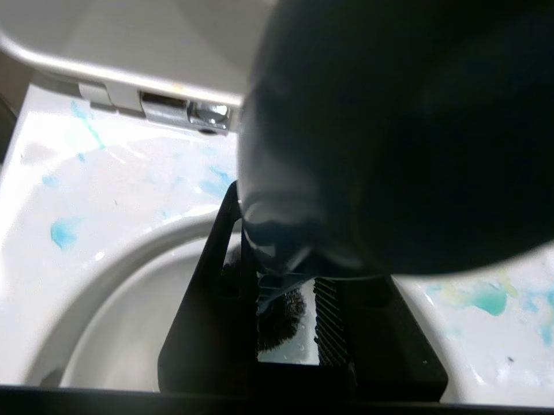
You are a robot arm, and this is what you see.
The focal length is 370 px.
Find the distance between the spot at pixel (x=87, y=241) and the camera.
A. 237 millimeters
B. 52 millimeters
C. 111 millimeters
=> A
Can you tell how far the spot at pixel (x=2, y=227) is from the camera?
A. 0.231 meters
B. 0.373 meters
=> A
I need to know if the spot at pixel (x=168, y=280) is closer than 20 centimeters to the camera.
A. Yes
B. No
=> B
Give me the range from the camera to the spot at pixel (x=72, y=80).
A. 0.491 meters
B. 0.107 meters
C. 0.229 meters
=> C
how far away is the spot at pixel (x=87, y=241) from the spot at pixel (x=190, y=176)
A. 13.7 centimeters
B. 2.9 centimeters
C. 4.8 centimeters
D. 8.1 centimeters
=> D
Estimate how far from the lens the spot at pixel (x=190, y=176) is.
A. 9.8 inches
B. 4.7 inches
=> A
